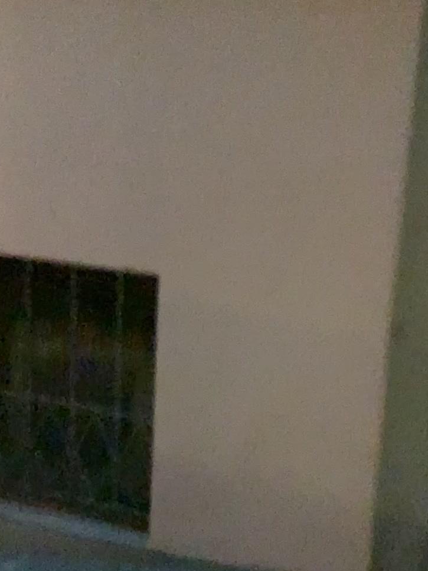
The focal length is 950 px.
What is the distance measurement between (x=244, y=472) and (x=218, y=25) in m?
1.41

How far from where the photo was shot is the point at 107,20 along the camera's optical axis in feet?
10.3

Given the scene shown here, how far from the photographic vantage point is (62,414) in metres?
3.60

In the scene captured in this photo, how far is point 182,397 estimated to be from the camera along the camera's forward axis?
3.17m

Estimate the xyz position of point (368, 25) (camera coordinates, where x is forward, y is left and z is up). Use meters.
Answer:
(2.76, -0.44, 0.74)

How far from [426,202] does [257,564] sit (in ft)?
4.31

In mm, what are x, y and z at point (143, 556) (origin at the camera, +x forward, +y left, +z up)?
(3270, 248, -937)

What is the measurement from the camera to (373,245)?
9.27 ft

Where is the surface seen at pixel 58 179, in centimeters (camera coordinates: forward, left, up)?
(328, 52, 35)

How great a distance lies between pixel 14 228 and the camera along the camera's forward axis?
3.39 m

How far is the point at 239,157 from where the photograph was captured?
2.98 meters

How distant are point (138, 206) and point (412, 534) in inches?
53.8

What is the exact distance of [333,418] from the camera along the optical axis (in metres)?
2.94

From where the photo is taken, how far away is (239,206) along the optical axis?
3.00 meters

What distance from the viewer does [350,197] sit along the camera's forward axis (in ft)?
9.33
